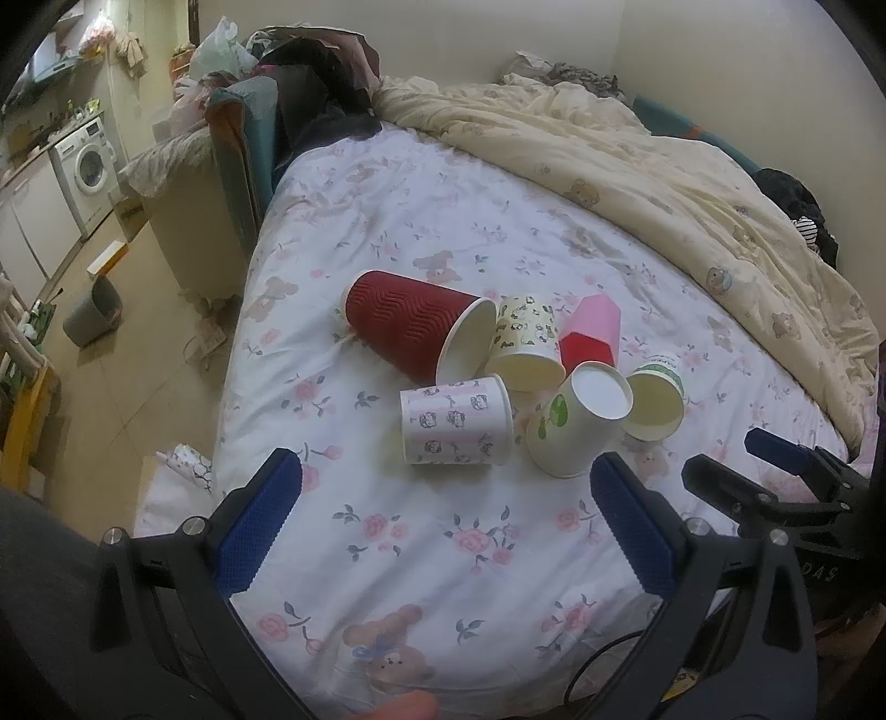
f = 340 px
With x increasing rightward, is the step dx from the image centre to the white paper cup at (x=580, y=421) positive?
Yes

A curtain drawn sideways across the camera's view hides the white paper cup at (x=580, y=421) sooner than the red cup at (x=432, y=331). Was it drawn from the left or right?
Right

